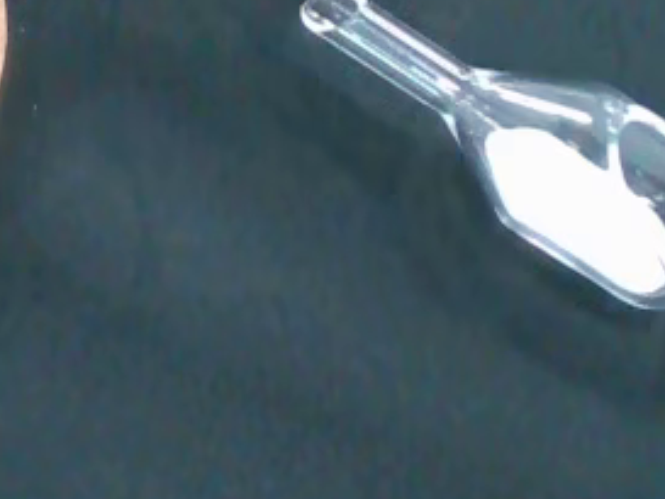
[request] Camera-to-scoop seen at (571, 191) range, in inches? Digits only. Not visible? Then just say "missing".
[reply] 12.7
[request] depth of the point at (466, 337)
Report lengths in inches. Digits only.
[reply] 12.3
